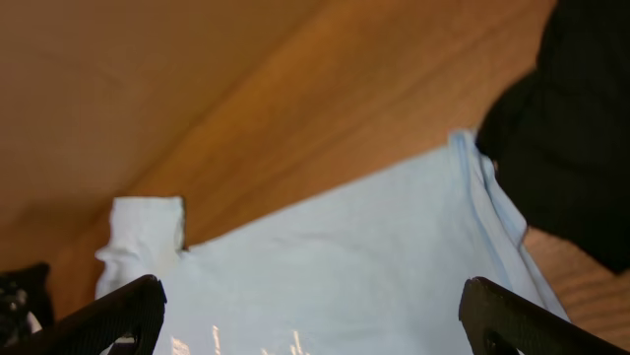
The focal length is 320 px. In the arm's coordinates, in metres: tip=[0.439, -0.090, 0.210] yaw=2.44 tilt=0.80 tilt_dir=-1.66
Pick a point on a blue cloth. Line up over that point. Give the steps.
Blue cloth: at (331, 280)
Spot straight below the gripper: (440, 259)
Offset right in the picture ≈ -0.109 m
Offset up in the picture ≈ -0.025 m
Picture right, in the arm's axes = (cos(yaw), sin(yaw)) = (cos(2.44), sin(2.44)) = (-0.764, 0.645)
Picture up, in the arm's axes = (-sin(yaw), cos(yaw)) = (-0.645, -0.764)
Move = offset right * picture right + offset up * picture up = -0.109 * (-0.764, 0.645) + (-0.025) * (-0.645, -0.764) = (0.099, -0.051) m
New position = tip + move = (0.439, -0.090) + (0.099, -0.051) = (0.538, -0.141) m
Distance to move = sqrt(0.099^2 + (-0.051)^2) = 0.111 m
Lined up to begin with (within 0.02 m)? 0.111 >= 0.02, so no
